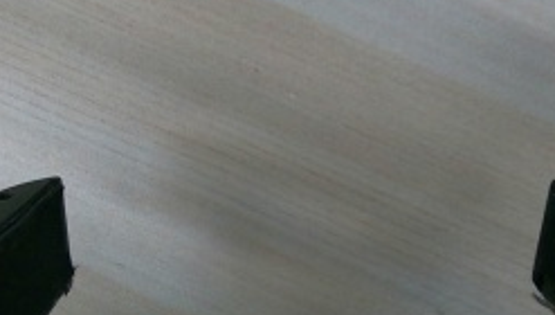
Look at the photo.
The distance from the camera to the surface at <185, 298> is 5.1 inches.
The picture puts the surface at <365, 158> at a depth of 4.9 inches.
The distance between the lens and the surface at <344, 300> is 5.1 inches.
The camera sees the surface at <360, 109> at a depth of 4.8 inches.
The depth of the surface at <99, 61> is 4.8 inches.
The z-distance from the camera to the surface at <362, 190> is 4.9 inches.
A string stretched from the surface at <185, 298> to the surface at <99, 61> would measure 2.6 inches.
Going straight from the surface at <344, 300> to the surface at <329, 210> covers 1.0 inches.
